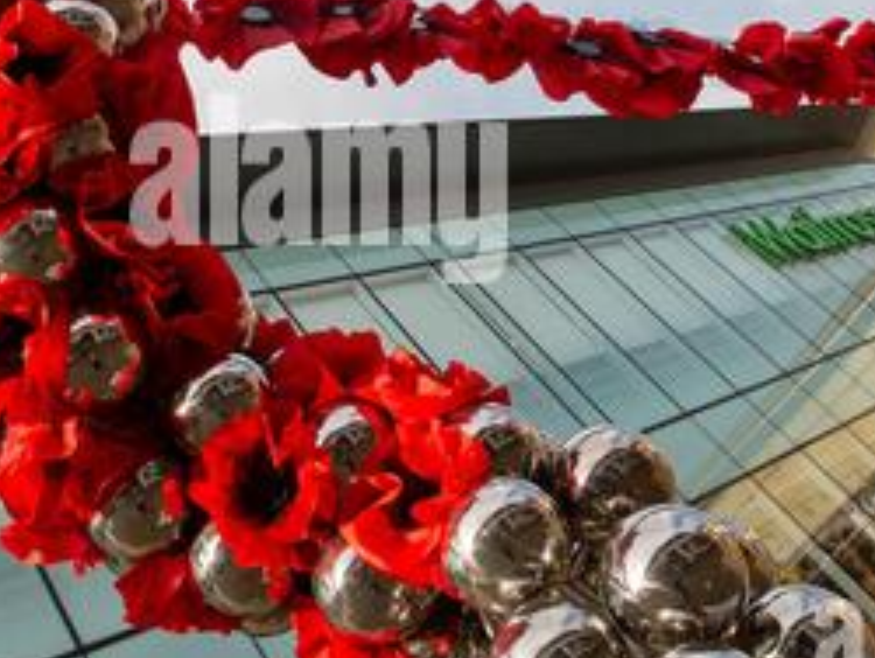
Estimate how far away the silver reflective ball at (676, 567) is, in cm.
216.6
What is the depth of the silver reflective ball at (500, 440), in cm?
256.1
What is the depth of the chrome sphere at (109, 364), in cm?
271.7
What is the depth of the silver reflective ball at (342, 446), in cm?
260.0
